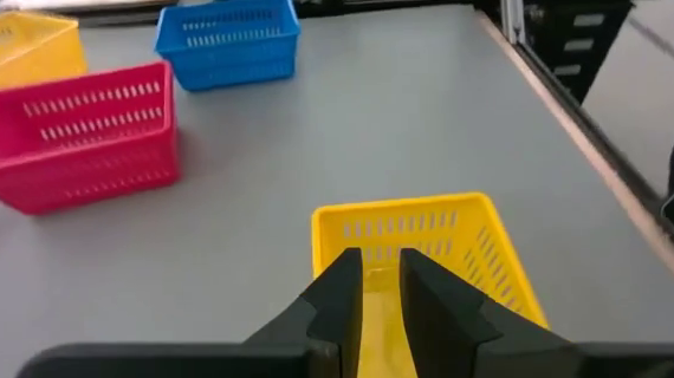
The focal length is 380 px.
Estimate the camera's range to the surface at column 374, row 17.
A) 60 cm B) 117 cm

A

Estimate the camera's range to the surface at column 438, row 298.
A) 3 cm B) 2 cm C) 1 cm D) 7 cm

D

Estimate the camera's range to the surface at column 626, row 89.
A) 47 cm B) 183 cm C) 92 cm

B

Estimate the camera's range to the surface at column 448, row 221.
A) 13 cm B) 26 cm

B

